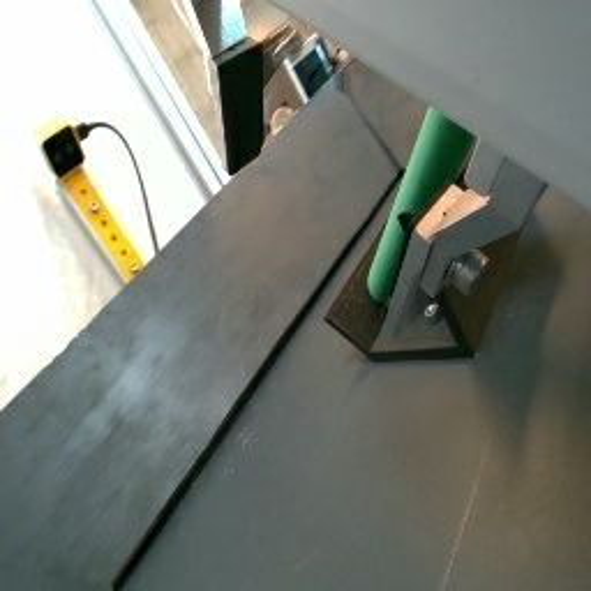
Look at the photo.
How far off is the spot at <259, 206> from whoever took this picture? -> 20 in
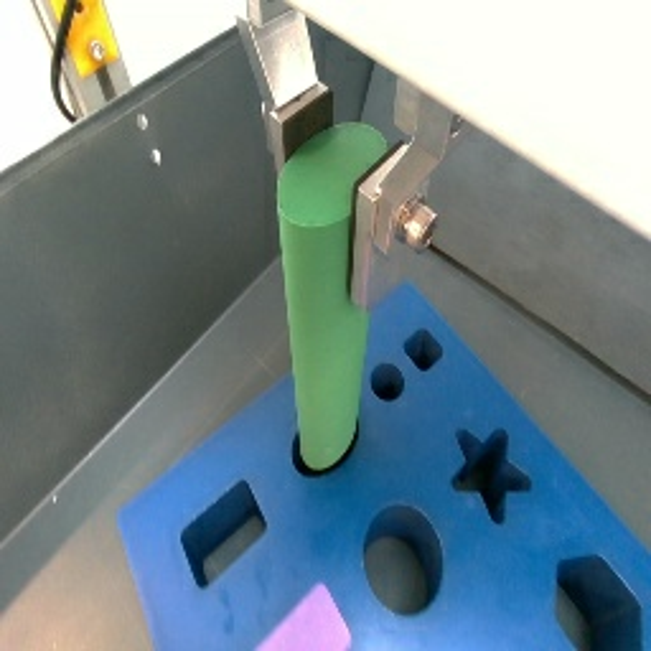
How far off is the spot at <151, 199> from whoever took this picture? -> 11 in
